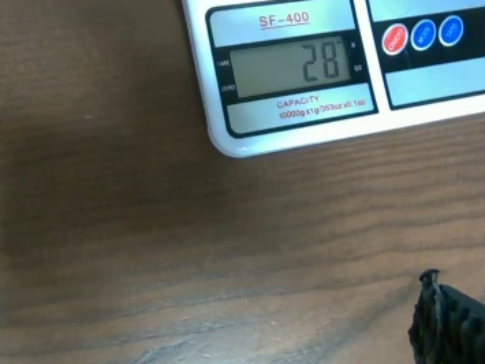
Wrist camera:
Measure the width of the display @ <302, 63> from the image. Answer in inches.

0.8 in

